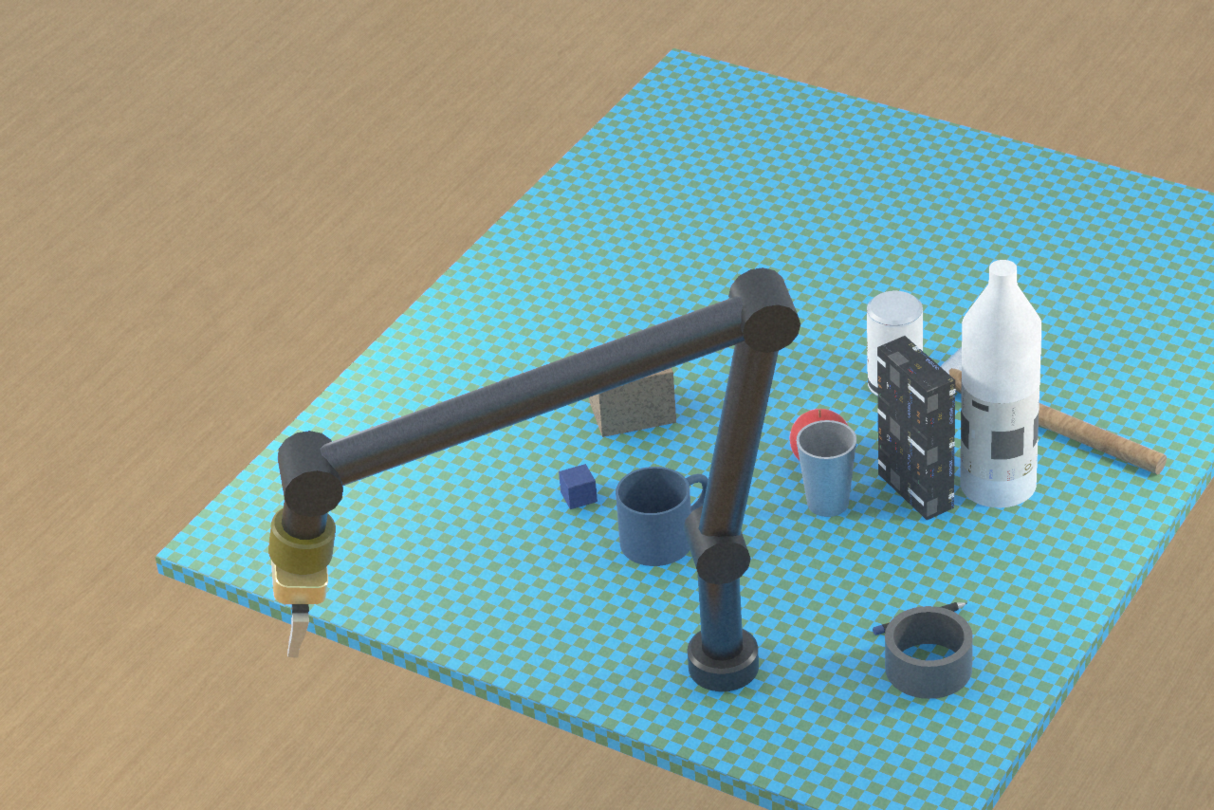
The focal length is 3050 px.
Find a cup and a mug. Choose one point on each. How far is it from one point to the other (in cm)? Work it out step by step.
Cup: at (827, 466), depth ≈ 345.2 cm
Mug: at (655, 514), depth ≈ 341.6 cm
Difference across the image ≈ 20.2 cm
Depth difference = 345.2 − 341.6 = 3.6 cm
Total distance = √(difference across the image² + depth difference²) = √(20.2² + 3.6²) = 20.5 cm
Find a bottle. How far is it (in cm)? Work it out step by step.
Pixel: (1000, 393)
Edges: (962, 383), (1039, 384)
Apparent size = √((1039 − 962)² + (384 − 383)²) = 77 px
Physical size ≈ 8.5 cm
Distance = focal length × physical size / apparent size = 3050 × 8.5 / 77 = 336.7 cm
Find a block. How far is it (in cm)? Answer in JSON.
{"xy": [578, 487], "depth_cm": 353.3}
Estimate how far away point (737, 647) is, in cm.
328.5
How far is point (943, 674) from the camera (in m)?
3.252
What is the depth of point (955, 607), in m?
3.370
